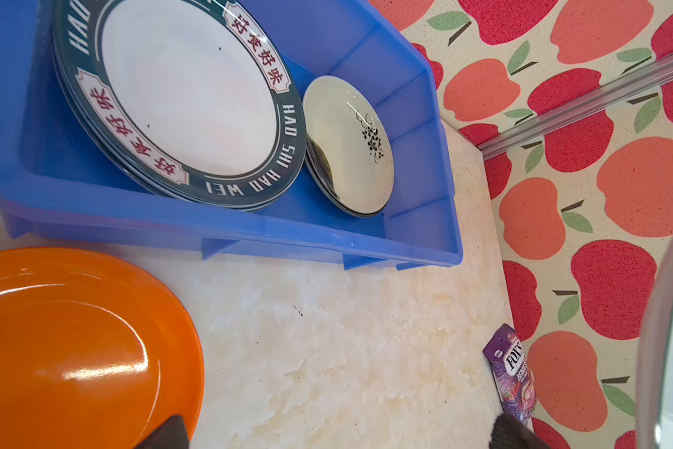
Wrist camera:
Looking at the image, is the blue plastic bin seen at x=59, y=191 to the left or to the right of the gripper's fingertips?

left

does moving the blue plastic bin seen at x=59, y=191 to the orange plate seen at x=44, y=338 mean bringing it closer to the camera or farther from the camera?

farther

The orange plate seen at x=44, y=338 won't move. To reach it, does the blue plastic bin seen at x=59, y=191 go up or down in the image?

down

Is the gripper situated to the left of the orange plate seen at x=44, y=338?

No.

